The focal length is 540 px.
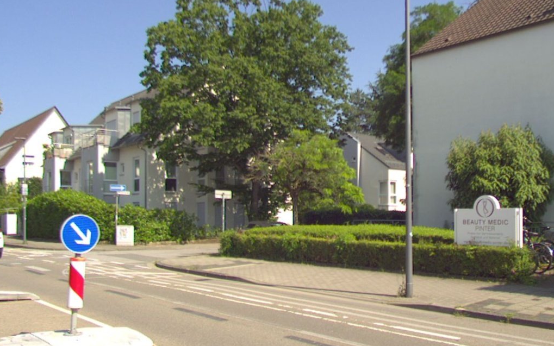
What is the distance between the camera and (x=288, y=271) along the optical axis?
552 inches

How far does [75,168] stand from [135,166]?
11260mm

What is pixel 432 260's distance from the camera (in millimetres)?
12931

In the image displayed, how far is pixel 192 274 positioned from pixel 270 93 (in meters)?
15.4

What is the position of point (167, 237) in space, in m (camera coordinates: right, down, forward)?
(-5.89, 3.41, 29.90)

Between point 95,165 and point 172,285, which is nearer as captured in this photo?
point 172,285

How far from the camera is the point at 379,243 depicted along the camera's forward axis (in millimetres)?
14254

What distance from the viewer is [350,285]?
37.5ft

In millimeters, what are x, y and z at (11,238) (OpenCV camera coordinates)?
(-9324, 2271, 19801)

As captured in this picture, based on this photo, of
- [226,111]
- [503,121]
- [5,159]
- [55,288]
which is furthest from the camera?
[5,159]

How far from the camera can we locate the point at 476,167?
53.9ft

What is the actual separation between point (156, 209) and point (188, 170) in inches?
322

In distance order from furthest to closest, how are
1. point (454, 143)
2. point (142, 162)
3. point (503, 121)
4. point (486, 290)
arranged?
point (142, 162) → point (454, 143) → point (503, 121) → point (486, 290)

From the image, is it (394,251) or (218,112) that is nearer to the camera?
(394,251)

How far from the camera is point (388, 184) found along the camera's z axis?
50602 millimetres

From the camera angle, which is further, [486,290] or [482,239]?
[482,239]

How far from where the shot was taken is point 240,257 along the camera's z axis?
57.5 feet

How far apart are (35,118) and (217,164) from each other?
52407 millimetres

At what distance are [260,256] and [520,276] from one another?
8.82m

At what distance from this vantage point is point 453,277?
11541mm

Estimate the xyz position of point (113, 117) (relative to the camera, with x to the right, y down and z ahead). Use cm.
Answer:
(-1159, -385, 4024)

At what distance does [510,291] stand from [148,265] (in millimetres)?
10444

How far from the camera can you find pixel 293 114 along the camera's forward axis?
3103 centimetres
